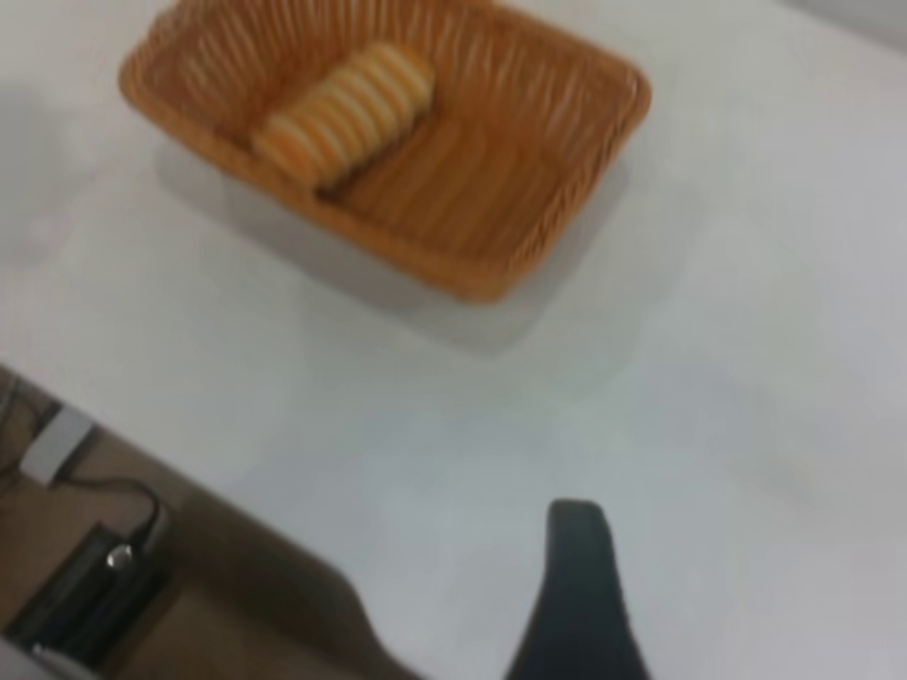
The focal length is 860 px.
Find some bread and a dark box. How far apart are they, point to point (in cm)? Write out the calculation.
Bread: at (346, 109), depth ≈ 57.0 cm
Dark box: at (84, 584), depth ≈ 122.4 cm
Difference across the image ≈ 66.2 cm
Depth difference = 122.4 − 57.0 = 65.4 cm
Total distance = √(difference across the image² + depth difference²) = √(66.2² + 65.4²) = 93.1 cm
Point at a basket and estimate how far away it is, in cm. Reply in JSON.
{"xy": [475, 274], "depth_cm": 47.0}
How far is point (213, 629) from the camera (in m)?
1.300
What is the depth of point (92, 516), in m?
1.378
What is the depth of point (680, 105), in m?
0.644
